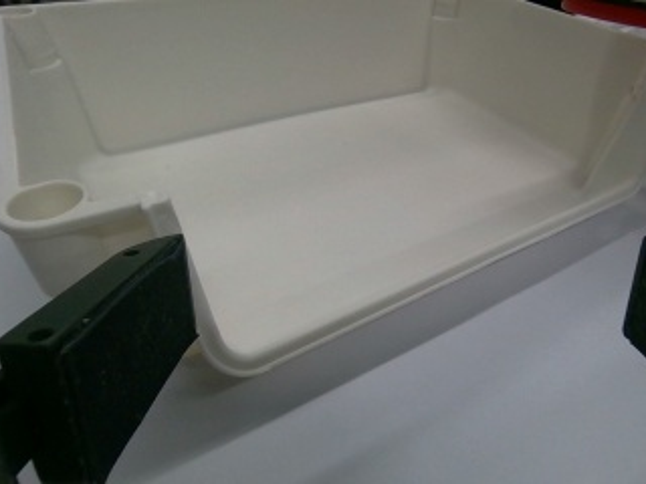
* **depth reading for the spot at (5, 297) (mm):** 204
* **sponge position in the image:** Not visible.
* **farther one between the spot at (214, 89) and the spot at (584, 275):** spot at (214, 89)
